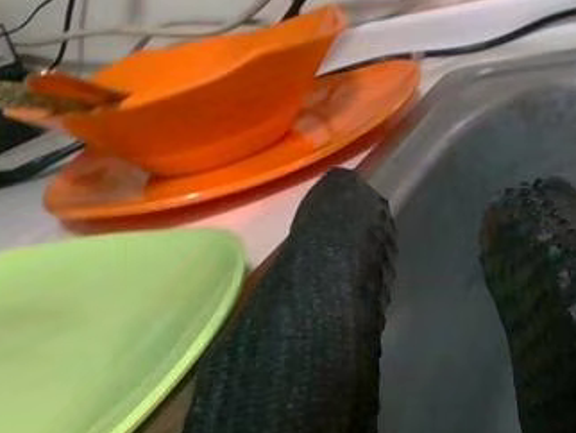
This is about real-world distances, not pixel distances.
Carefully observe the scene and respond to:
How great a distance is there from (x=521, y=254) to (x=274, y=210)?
0.817ft

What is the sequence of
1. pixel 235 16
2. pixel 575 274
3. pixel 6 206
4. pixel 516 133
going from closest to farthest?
pixel 575 274 → pixel 516 133 → pixel 6 206 → pixel 235 16

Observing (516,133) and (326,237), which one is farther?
(516,133)

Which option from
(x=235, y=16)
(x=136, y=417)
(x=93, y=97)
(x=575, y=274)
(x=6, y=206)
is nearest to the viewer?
(x=575, y=274)

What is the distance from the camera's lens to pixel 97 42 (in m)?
0.69

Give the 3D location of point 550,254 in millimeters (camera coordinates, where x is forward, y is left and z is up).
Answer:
(76, -29, -4)

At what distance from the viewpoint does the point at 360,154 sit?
369mm

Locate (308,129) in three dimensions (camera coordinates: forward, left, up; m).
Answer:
(0.425, -0.013, 0.052)

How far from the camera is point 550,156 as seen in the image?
0.39 m

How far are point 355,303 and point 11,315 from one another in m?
0.25

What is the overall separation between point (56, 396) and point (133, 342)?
0.94 inches

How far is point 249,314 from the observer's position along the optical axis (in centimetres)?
7.1

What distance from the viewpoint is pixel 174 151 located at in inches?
15.36

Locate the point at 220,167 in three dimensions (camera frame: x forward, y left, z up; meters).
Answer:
(0.402, 0.036, 0.028)

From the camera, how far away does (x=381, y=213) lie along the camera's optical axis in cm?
9.5

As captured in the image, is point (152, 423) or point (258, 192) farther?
point (258, 192)

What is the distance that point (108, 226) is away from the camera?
37.2 cm

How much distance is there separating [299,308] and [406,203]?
0.25m

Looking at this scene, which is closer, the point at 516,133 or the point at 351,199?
the point at 351,199

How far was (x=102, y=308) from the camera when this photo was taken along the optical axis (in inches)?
10.34

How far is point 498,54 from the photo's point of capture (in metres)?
0.48

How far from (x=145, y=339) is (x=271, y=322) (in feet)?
0.52

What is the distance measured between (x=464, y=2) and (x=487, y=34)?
1.52 inches
